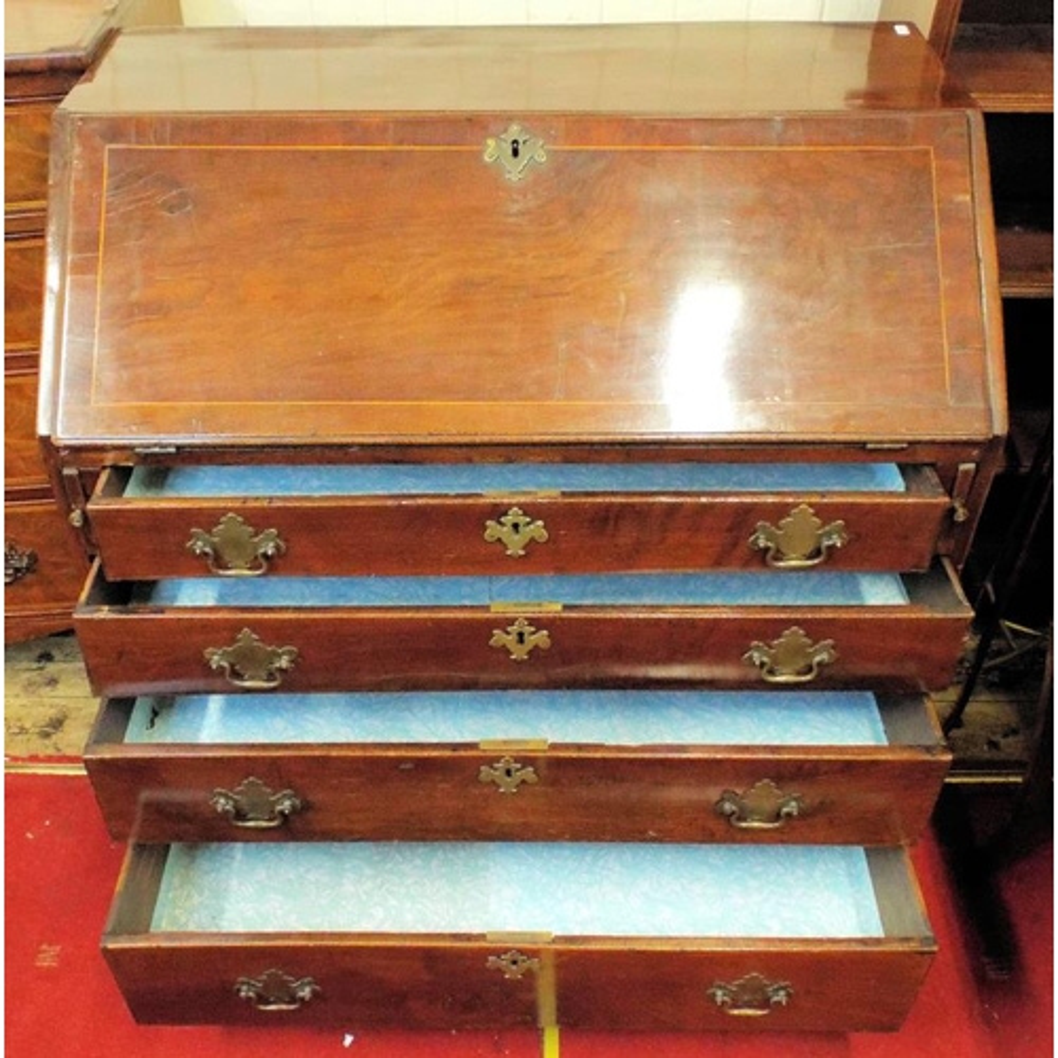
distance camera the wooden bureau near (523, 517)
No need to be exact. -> That's 1.7 m.
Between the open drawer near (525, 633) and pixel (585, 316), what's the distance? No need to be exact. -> About 0.3 m, straight-line.
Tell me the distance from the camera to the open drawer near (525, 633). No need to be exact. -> I'd say 1.8 m.
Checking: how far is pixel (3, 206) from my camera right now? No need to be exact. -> 1.9 m from the camera.
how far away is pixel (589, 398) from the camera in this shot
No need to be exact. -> The depth is 1.7 m.
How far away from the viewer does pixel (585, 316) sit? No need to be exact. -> I'd say 1.7 m.
